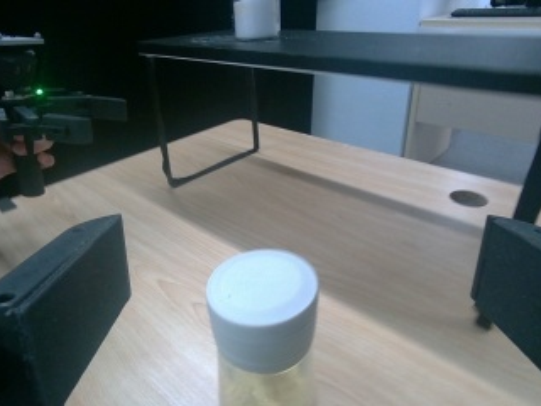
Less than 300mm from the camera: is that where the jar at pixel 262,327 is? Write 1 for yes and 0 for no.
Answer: 1
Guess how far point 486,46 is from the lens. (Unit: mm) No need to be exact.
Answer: Approx. 391mm.
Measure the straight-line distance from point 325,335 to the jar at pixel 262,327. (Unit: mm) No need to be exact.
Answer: Approx. 217mm.
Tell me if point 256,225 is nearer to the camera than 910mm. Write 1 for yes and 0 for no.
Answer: 1
